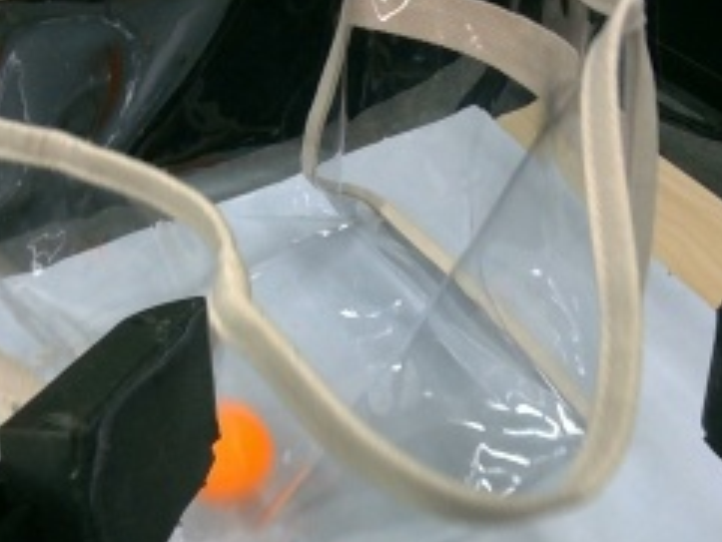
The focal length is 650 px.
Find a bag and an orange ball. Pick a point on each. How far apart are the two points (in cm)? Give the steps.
Bag: pixel (316, 130), depth ≈ 35.0 cm
Orange ball: pixel (247, 444), depth ≈ 31.6 cm
Gap across the image ≈ 16.4 cm
Depth gap = 35.0 - 31.6 = 3.4 cm
Total distance = sqrt(gap across the image^2 + depth gap^2) = sqrt(16.4^2 + 3.4^2) = 16.7 cm
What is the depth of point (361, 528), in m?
0.288
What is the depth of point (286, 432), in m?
0.320
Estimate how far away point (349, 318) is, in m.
0.366
